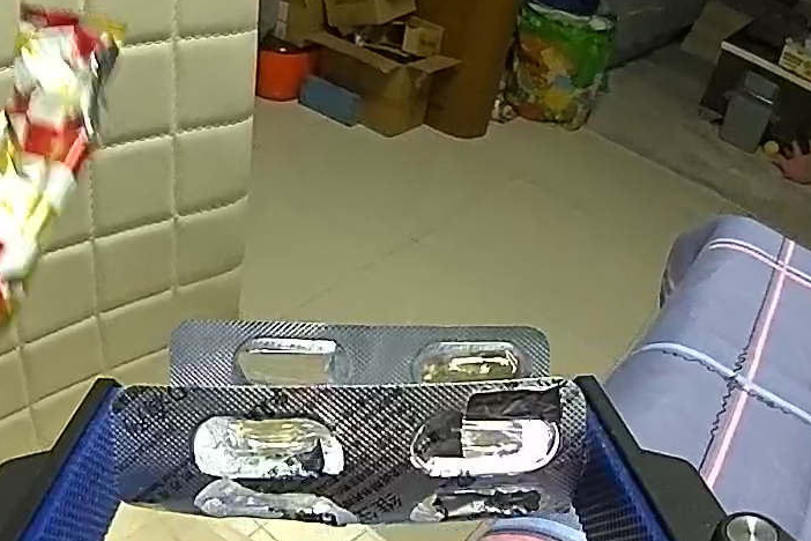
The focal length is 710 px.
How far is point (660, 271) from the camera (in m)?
1.906
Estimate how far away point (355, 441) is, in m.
0.101
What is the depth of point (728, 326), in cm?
39.9
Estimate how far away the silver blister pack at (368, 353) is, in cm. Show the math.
Actual size ≈ 7.1 cm
Edges: (170, 353), (549, 353)
Size in the image = 549 − 170 = 379 px
Depth = focal length × actual size ÷ size in the image = 710 × 7.1 ÷ 379 = 13.3 cm
